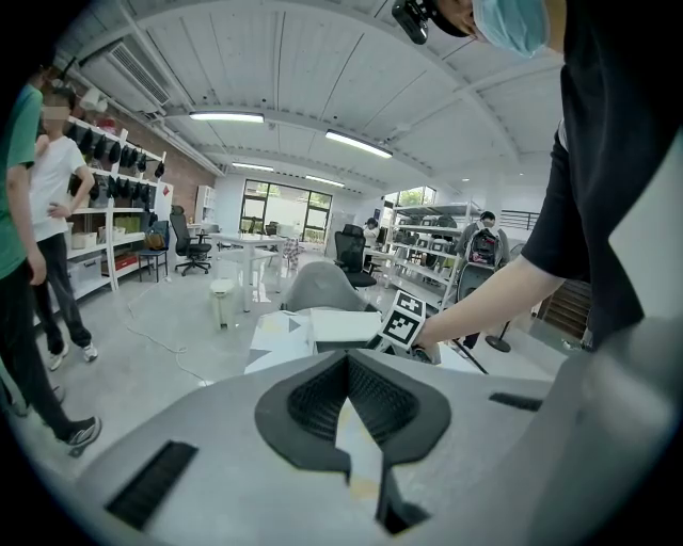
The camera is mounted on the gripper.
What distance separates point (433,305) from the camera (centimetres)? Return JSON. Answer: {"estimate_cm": 254.2}
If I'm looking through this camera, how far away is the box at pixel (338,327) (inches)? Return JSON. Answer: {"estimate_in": 17.1}
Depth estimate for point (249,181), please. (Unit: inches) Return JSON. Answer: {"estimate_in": 173.1}
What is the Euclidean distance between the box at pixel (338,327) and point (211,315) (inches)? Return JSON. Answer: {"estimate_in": 68.7}
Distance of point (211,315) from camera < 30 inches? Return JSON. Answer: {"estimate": false}
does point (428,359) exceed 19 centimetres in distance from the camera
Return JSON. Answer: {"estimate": true}
